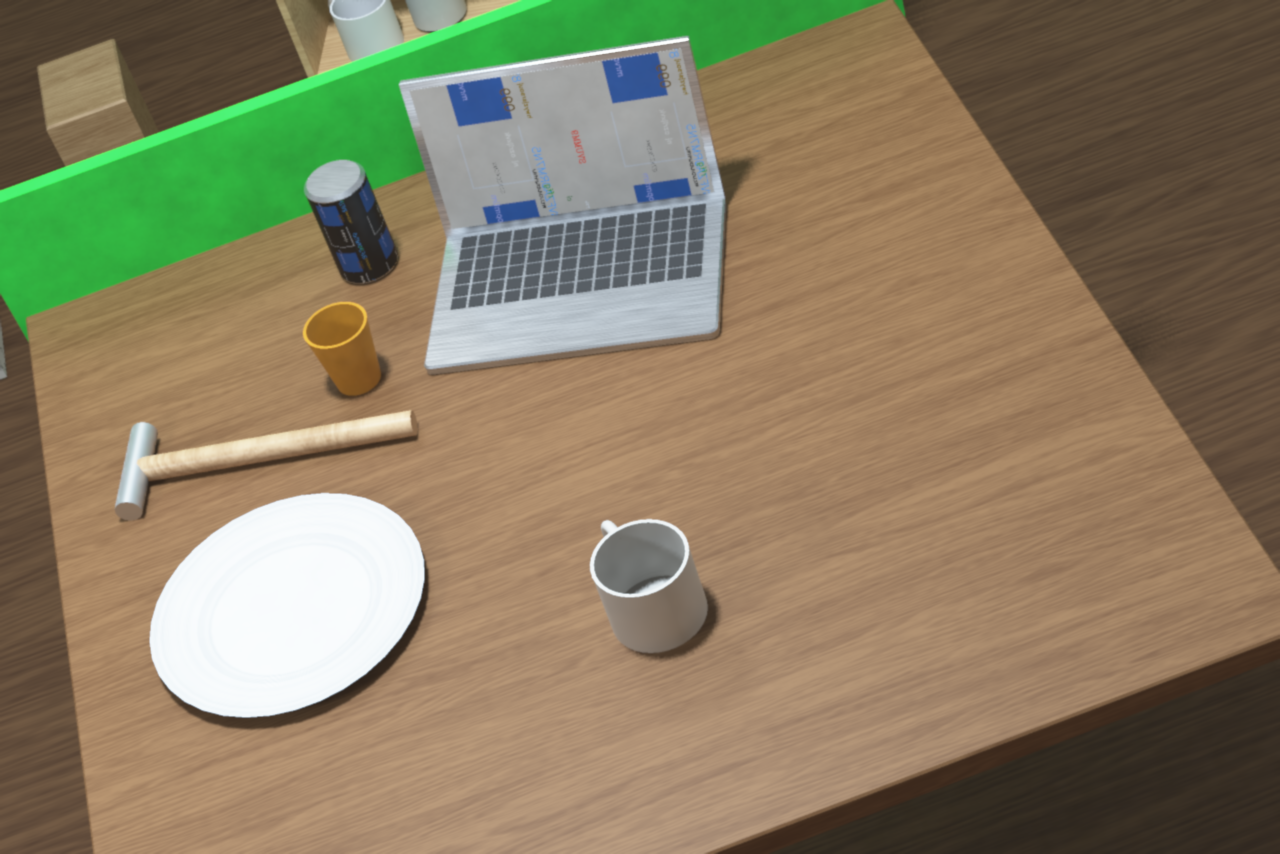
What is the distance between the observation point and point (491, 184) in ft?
8.029

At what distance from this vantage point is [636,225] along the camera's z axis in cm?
242.9

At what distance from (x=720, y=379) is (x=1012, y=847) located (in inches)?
35.77

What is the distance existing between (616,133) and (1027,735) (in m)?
0.816

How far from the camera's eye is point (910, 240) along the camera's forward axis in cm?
233.4

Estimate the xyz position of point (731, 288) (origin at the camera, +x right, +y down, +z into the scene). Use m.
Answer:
(0.091, -0.138, 2.347)

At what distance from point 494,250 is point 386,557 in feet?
1.370

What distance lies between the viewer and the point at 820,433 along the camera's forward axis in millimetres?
2179

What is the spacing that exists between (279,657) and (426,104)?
2.000ft

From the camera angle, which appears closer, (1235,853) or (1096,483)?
(1096,483)

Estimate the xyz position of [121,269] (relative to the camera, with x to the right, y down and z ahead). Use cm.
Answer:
(-56.9, -17.3, 257.8)

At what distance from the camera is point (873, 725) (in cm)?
193.3

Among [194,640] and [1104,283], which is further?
[1104,283]

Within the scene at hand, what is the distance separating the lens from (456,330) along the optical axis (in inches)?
93.78

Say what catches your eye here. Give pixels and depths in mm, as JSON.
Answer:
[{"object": "laptop", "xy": [571, 205], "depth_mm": 2452}, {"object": "cup", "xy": [344, 346], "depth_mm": 2309}]

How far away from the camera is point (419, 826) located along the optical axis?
1.970 m

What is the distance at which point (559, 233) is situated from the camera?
96.44 inches

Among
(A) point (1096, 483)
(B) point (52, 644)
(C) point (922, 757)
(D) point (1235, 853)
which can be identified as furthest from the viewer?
(B) point (52, 644)
